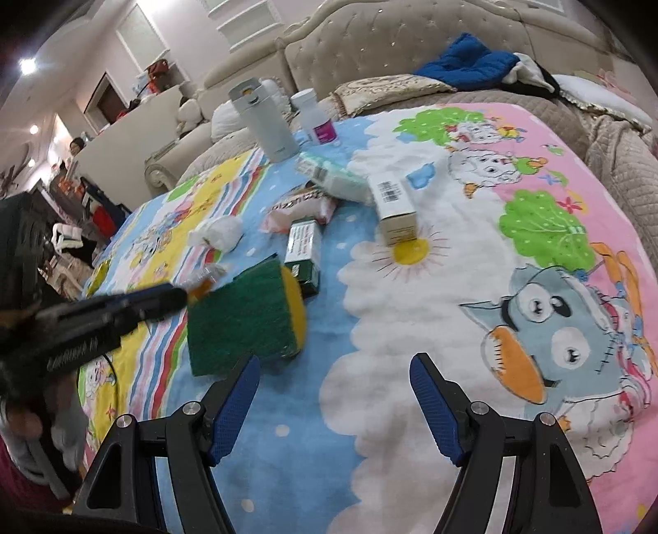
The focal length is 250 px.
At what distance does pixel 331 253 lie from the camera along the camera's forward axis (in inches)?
8.70

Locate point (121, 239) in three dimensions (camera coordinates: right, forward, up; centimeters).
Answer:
(-67.1, 59.5, 16.8)

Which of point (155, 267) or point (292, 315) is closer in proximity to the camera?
point (292, 315)

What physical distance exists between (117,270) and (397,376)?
2.061 ft

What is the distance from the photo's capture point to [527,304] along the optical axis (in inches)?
5.14

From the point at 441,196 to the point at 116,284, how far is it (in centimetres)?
59.5

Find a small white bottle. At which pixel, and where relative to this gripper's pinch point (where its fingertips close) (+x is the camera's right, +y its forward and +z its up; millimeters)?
[317,119], offset (-23, 216, 318)

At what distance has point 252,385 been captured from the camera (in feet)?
0.34

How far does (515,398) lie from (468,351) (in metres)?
0.04

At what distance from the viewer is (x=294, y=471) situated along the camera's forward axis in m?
0.12

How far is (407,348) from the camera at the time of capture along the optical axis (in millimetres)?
149

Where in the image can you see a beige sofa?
(370,54)

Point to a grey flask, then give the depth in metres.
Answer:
(263,119), 0.338 metres

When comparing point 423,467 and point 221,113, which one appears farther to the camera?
point 221,113

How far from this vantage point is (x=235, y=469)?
5.20 inches

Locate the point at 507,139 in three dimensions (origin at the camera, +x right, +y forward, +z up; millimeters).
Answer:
(230, 226, 199)

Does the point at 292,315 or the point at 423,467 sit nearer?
the point at 423,467

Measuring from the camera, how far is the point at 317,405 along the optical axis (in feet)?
0.48

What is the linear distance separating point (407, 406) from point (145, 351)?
29.3 centimetres

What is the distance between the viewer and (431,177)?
21.8 centimetres
